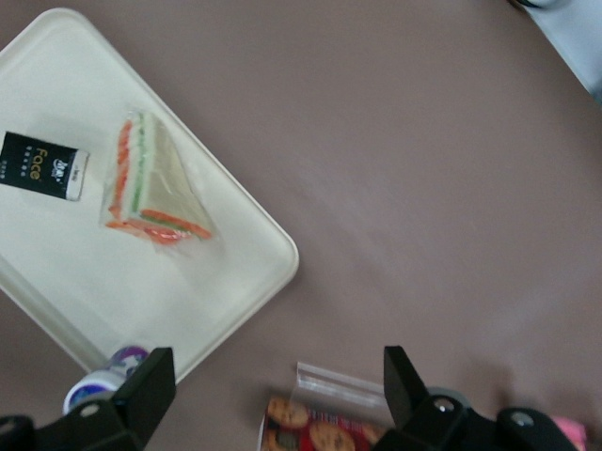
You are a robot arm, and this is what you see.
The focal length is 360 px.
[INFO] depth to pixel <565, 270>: 42 cm.
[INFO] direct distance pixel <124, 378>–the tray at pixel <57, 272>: 15 cm.
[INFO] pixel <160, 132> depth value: 38 cm.
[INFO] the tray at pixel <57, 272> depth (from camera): 40 cm.
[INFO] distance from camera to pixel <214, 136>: 40 cm.
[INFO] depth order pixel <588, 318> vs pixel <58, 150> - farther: Pixel <588, 318>.
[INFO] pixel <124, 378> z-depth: 35 cm.
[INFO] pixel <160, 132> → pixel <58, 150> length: 10 cm.
